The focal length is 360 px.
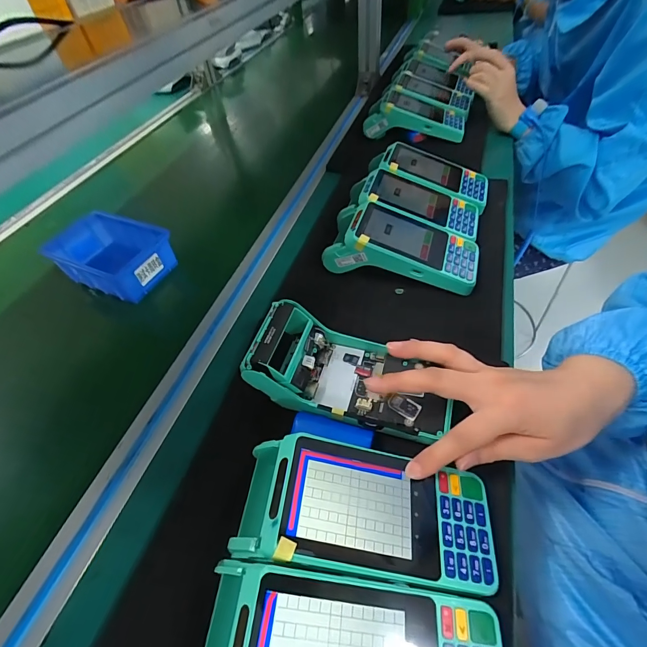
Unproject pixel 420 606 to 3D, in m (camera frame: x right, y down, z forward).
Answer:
(0.055, 0.162, 0.203)

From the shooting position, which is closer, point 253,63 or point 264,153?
point 253,63

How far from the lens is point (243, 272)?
459 mm

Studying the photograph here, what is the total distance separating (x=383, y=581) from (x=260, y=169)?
4.870 feet

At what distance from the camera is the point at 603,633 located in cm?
30.4

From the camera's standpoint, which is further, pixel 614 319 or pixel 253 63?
pixel 253 63

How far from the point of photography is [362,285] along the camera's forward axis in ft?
1.364

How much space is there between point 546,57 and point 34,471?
1196 millimetres

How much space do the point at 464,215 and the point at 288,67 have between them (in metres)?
0.969

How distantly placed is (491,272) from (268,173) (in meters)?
1.174

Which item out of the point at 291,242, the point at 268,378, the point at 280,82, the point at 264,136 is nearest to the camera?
the point at 268,378

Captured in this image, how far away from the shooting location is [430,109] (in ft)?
1.933

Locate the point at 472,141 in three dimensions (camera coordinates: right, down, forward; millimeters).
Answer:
(248, -302, 590)

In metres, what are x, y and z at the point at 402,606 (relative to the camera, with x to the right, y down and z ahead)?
(0.045, 0.160, 0.201)

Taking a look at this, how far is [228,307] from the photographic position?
1.397 feet

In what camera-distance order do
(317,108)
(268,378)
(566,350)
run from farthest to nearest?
(317,108)
(566,350)
(268,378)

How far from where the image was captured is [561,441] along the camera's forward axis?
0.761ft

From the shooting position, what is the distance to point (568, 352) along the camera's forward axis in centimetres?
30.6

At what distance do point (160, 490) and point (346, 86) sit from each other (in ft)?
2.967

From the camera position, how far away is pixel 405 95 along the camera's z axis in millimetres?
597

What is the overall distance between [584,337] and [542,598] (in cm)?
25.9

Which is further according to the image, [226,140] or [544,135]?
[226,140]

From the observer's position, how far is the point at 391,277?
0.405m
